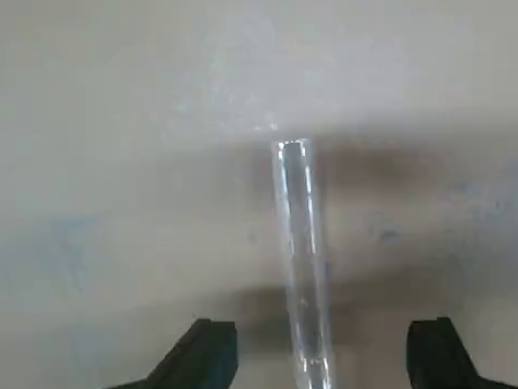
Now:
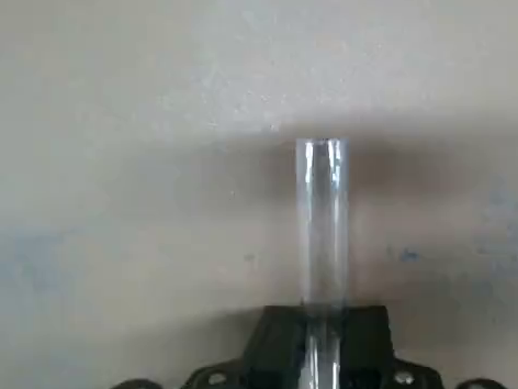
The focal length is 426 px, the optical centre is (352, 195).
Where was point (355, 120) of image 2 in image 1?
[338, 123]
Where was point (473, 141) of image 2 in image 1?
[439, 140]
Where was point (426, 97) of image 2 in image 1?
[398, 103]
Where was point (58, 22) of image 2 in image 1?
[87, 45]
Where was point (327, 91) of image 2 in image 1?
[315, 100]
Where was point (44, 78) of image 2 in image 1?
[75, 92]
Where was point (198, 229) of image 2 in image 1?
[207, 218]
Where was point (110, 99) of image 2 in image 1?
[131, 109]
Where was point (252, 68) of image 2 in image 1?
[251, 81]
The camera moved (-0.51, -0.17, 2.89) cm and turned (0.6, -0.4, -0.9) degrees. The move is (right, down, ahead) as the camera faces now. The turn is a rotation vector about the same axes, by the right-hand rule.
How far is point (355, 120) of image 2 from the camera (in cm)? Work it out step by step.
Same point in image 1: (338, 123)
Lens distortion: small
Corrected for the turn = (338, 123) rotated by (-0.6, 0.4, 0.9) degrees = (342, 127)
Parallax in x = 342 - 355 = -13 px
Pixels from centre = 342 - 352 = -10 px
Depth = (focal length * move right - pixels from centre * move ahead) / parallax = (426 * (-0.51) - (-10) * 2.89) / (-13) = (-217.26 - (-28.9)) / (-13) = -188.36 / (-13) = 14.5 cm
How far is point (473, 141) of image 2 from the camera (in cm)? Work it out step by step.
Same point in image 1: (439, 140)
Lens distortion: small
Corrected for the turn = (439, 140) rotated by (-0.6, 0.4, 0.9) degrees = (443, 146)
Parallax in x = 443 - 473 = -30 px
Pixels from centre = 443 - 352 = 91 px
Depth = (focal length * move right - pixels from centre * move ahead) / parallax = (426 * (-0.51) - 91 * 2.89) / (-30) = (-217.26 - 262.99) / (-30) = -480.25 / (-30) = 16.0 cm
